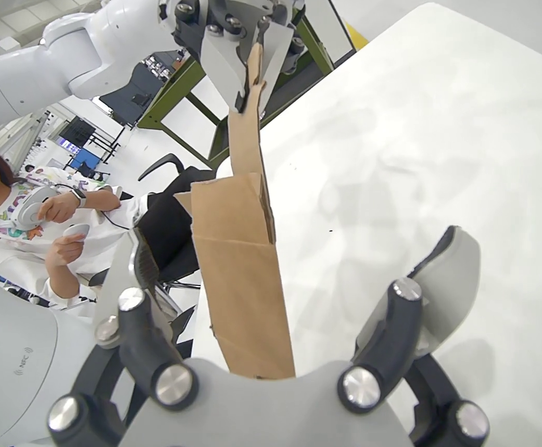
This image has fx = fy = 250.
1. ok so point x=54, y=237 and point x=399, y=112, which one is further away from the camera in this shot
point x=54, y=237
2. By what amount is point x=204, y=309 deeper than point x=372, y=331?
37.8 centimeters
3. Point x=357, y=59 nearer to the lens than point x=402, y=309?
no
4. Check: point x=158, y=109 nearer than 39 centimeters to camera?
no
